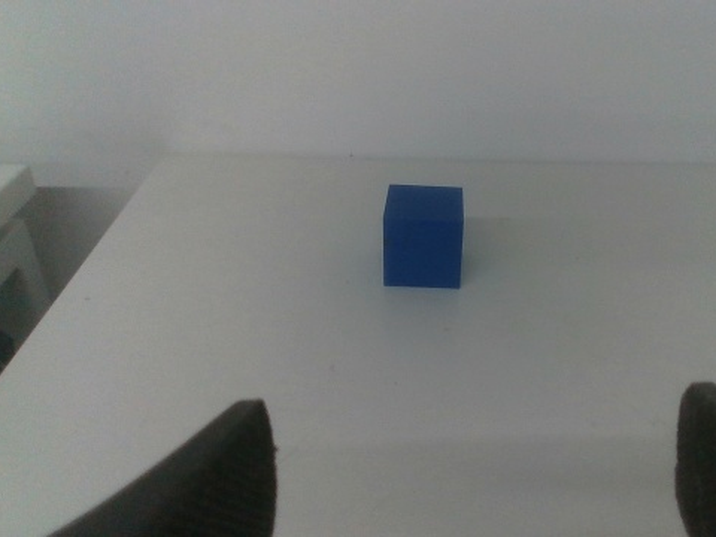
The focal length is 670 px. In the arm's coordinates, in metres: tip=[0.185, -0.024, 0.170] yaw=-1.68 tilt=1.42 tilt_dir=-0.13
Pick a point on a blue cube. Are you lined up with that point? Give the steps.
Blue cube: pixel (422, 208)
Going straight down, the gripper lands: below the picture
Offset right in the picture ≈ -0.019 m
Offset up in the picture ≈ 0.300 m
Picture right, in the arm's axes = (cos(yaw), sin(yaw)) = (cos(-1.68), sin(-1.68)) = (-0.109, -0.994)
Picture up, in the arm's axes = (-sin(yaw), cos(yaw)) = (0.994, -0.109)
Move = offset right × picture right + offset up × picture up = -0.019 × (-0.109, -0.994) + 0.300 × (0.994, -0.109) = (0.300, -0.014) m
New position = tip + move = (0.185, -0.024) + (0.300, -0.014) = (0.485, -0.038) m
Distance to move = √(0.300² + (-0.014)²) = 0.300 m
Lined up (within 0.02 m)? 0.300 ≥ 0.02, so no
